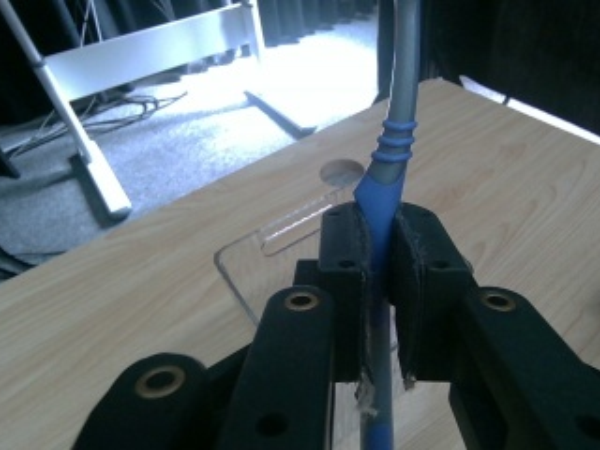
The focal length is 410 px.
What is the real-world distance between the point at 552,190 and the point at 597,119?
102.6cm

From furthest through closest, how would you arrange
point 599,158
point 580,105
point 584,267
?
point 580,105 → point 599,158 → point 584,267

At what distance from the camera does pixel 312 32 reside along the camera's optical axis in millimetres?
2236

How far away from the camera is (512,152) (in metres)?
0.44

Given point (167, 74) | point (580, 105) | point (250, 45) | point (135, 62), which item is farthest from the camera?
point (167, 74)

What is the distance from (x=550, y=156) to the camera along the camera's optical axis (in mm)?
426

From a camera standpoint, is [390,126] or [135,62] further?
[135,62]

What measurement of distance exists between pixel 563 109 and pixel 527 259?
1161mm

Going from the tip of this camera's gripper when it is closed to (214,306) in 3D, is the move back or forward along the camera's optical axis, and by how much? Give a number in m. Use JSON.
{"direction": "forward", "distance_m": 0.226}

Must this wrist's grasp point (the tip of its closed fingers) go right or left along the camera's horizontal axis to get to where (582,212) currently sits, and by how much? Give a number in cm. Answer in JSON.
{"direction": "right", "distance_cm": 24.8}

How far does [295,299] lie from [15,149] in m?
1.90

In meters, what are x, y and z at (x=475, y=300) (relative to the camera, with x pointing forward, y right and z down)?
(0.071, 0.032, 0.014)

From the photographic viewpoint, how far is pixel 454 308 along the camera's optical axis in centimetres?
7.6

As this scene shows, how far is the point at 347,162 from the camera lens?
45.7cm

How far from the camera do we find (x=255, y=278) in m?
0.24

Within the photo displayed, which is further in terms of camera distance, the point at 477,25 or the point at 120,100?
the point at 120,100

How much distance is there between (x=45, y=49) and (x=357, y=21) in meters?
1.57

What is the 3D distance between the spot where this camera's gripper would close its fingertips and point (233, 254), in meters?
0.13

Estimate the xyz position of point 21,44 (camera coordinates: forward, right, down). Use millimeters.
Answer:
(1230, -794, -520)

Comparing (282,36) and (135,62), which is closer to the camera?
(135,62)

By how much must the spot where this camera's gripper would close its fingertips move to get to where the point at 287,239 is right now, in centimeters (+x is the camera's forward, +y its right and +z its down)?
(13.2, -2.7, 0.2)

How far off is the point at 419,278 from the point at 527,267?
0.30 meters

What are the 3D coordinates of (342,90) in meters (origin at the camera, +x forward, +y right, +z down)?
(1.743, 0.186, -0.579)

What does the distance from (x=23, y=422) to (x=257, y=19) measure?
1.53 meters

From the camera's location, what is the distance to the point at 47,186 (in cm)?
147.7

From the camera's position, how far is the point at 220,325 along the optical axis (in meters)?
0.32

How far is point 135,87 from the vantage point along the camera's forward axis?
192.0 centimetres
